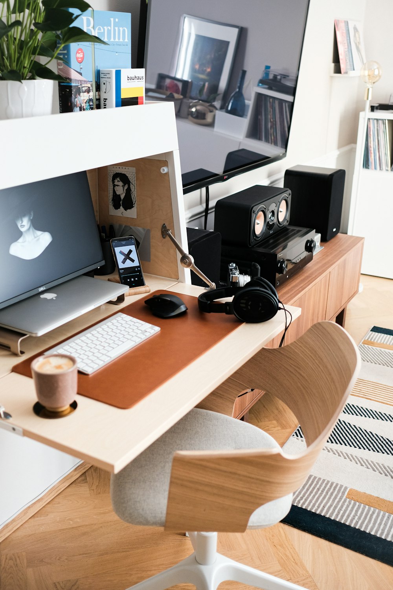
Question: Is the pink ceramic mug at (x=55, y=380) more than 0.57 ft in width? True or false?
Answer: false

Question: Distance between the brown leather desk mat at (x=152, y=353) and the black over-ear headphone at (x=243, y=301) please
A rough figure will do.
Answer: approximately 1 ft

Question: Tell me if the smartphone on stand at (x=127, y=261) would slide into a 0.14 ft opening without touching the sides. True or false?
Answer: false

